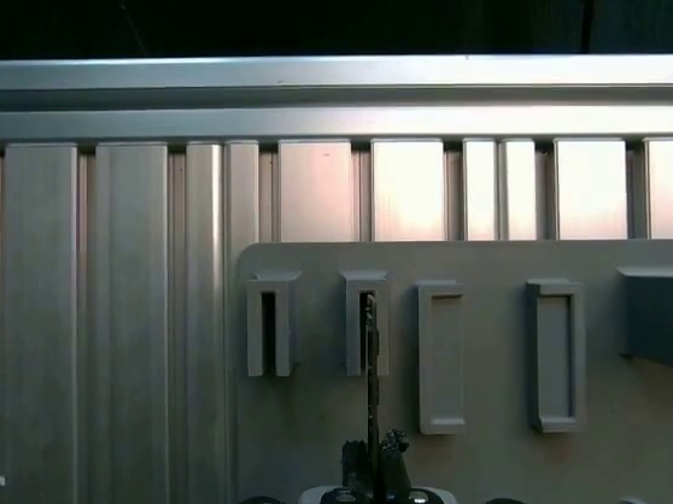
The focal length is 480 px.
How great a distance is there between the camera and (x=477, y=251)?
0.198 m

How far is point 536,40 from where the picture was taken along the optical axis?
105.6 cm

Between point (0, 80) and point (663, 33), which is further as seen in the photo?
point (663, 33)

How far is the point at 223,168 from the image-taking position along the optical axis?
0.207 m

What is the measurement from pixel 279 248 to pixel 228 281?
26 millimetres

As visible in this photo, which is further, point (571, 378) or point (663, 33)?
point (663, 33)

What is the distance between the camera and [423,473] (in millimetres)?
196

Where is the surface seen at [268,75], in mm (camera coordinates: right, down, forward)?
(-29, -76, 206)

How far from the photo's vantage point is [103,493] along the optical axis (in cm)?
20.1

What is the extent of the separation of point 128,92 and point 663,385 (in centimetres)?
26.0

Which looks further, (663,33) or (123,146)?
(663,33)

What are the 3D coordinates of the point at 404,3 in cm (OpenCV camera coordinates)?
(15.1, -55.4, 106.1)

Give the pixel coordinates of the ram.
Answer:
[372,361]

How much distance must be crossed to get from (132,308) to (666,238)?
0.761 feet

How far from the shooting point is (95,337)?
0.203 m

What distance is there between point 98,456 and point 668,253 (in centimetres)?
25.8

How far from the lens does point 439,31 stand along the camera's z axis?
1057 mm

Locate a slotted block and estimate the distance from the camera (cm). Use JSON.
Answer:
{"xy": [363, 324], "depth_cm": 18.4}

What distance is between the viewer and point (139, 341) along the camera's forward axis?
0.203 metres
